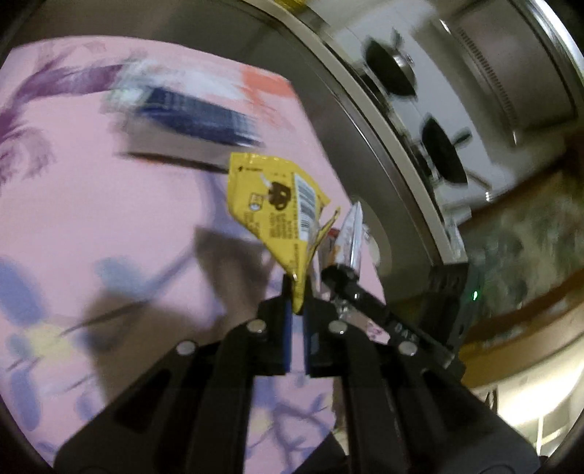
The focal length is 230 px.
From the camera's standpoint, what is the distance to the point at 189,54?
0.238 meters

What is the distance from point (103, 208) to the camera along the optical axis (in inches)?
4.64

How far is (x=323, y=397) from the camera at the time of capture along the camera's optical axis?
21.3 cm

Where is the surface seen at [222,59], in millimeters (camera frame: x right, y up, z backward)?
(-130, 301, -295)

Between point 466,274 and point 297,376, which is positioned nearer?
point 466,274

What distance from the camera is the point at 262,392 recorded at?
163 millimetres

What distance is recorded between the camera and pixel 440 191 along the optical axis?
97.7 cm

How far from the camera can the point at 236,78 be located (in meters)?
0.304

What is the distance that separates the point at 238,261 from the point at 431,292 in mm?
216

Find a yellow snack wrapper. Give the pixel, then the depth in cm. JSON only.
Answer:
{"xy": [276, 208], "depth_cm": 11.5}

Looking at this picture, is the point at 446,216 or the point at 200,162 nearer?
the point at 200,162

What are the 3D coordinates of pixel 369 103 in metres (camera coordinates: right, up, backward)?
(0.213, 0.366, -0.549)

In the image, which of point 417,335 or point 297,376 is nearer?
point 417,335

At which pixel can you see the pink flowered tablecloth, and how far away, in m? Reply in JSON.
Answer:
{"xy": [110, 237], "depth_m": 0.118}

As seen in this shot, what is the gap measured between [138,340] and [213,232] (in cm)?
11.1

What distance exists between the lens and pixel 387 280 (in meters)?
0.777

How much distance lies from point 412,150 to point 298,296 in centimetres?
91.2

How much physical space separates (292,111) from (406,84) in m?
0.552

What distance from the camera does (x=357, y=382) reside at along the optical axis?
5.3 cm
